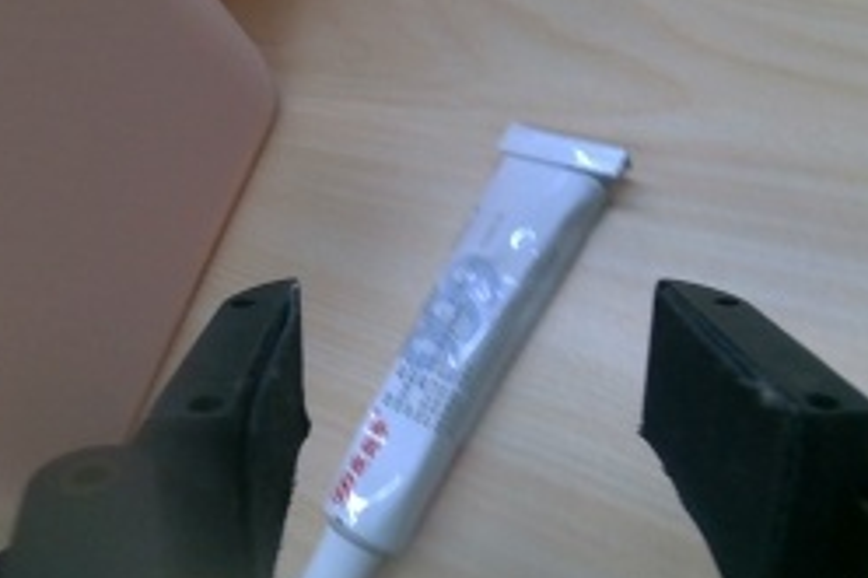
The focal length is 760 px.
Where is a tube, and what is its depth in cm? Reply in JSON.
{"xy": [456, 345], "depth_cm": 18.3}
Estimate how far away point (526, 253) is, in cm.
18.8
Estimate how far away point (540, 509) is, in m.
0.180
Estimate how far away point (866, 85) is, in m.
0.185
